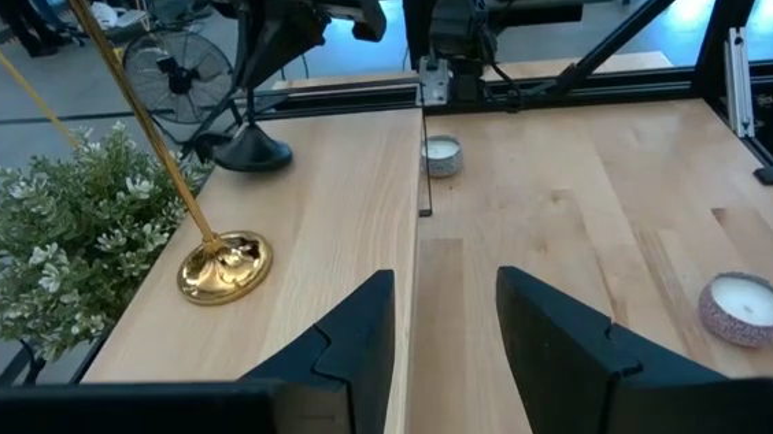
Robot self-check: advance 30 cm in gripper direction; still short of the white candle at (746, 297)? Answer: no
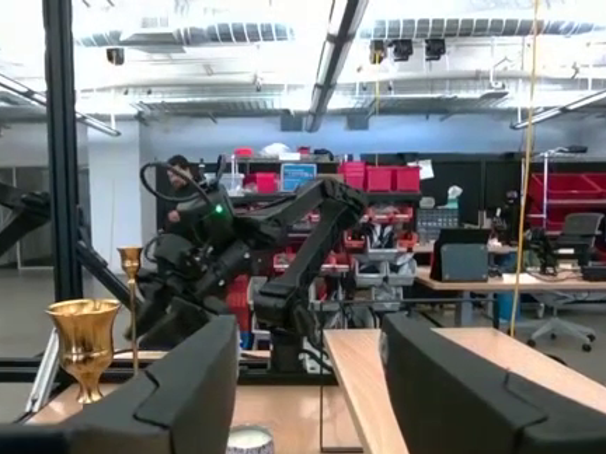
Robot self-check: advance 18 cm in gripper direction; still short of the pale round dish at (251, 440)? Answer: yes
